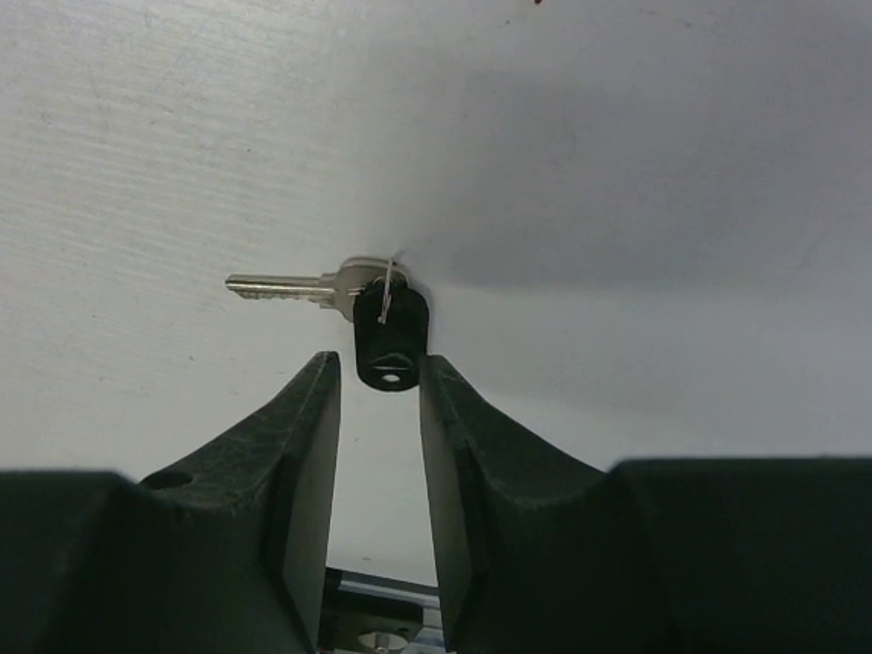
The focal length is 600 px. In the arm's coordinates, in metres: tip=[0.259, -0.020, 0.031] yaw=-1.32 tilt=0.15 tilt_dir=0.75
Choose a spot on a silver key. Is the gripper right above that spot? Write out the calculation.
Silver key: at (337, 289)
Spot straight below the gripper: (384, 299)
Gap right in the image ≈ -0.014 m
Gap up in the image ≈ -0.001 m
Image right, in the arm's axes = (cos(yaw), sin(yaw)) = (cos(-1.32), sin(-1.32)) = (0.248, -0.969)
Image up, in the arm's axes = (-sin(yaw), cos(yaw)) = (0.969, 0.248)
Move = gap right · image right + gap up · image up = -0.014 · (0.248, -0.969) + (-0.001) · (0.969, 0.248) = (-0.004, 0.013) m
Target = tip + move = (0.259, -0.020) + (-0.004, 0.013) = (0.255, -0.007) m
Length of the move = √((-0.004)² + 0.013²) = 0.014 m
Lined up (within 0.02 m)? 0.014 < 0.02, so yes
